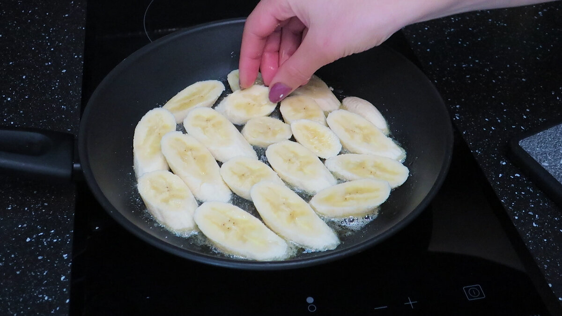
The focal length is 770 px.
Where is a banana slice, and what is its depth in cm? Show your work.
Position in the image: (239, 232)
Edges: (195, 209), (286, 256)
Size in pixels = √((286 - 195)² + (256 - 209)²) = 102 px
Real size ≈ 6.7 cm
Distance from the camera = focal length · real size / size in pixels = 770 · 6.7 / 102 = 50.6 cm
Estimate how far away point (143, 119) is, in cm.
57.3
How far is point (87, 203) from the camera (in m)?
0.54
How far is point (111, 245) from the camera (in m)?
0.52
